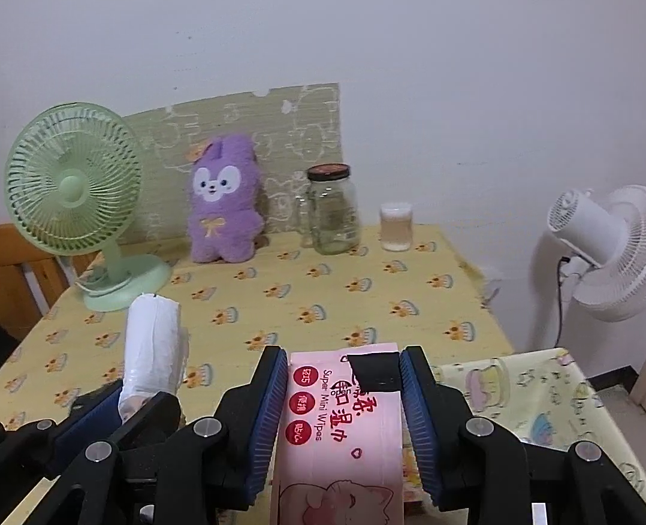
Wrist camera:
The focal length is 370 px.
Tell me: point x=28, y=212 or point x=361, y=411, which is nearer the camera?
point x=361, y=411
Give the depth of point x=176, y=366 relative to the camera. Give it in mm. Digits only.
158
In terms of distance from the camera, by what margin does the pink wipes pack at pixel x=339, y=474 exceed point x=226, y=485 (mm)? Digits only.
32
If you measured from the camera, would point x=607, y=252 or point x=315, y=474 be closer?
point x=315, y=474
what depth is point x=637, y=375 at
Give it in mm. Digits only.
953
